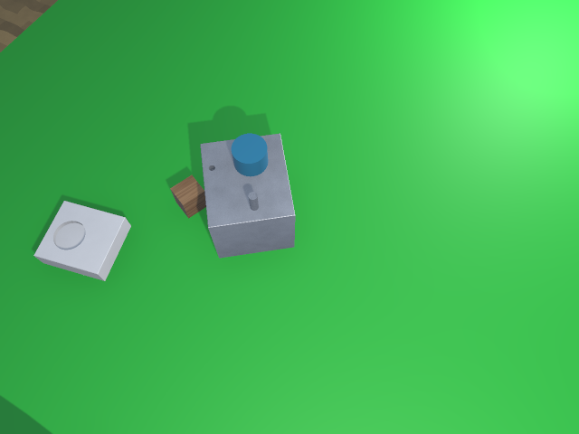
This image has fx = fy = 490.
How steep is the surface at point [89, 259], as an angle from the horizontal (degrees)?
0
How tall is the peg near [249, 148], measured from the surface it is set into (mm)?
23
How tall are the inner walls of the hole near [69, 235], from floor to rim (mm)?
6
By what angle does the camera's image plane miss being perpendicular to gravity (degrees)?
26
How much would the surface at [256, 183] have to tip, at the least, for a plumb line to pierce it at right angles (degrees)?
0
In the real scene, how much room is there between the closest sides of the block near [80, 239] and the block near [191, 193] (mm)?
55
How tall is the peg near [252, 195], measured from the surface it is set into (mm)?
22
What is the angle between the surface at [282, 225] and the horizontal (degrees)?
90
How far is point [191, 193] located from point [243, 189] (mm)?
78
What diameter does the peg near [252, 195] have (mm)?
8
